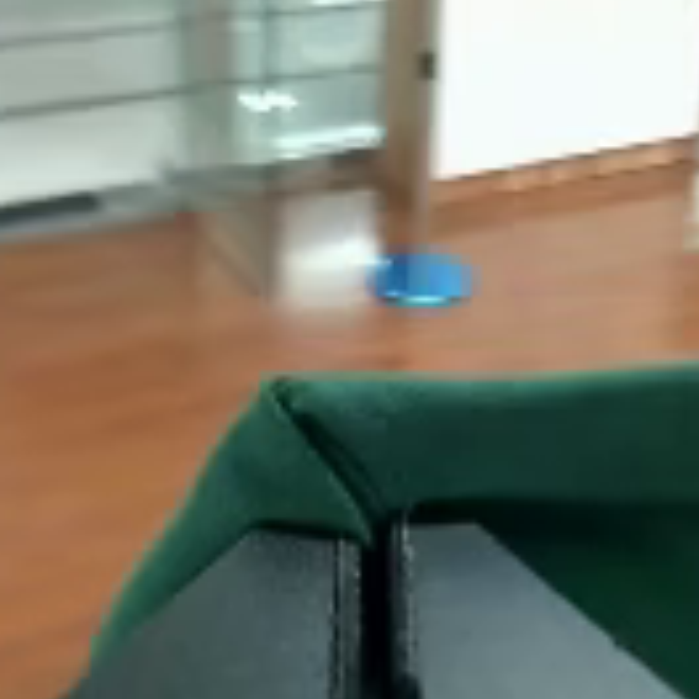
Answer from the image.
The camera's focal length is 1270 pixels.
which is deeper point (267, 341) or point (585, 60) -> point (585, 60)
How much distance separates the camera from point (299, 76), in cm? Just the number. -> 336
Range to point (23, 87), in cm? Just the number. -> 333
distance camera point (632, 119)
In cm, please. Just the number. -> 378
what is distance of point (463, 13) to the camera
In cm, please. Just the number. -> 328
How far is point (680, 113) from me, looking through this camera, in cm? Just the number. -> 386
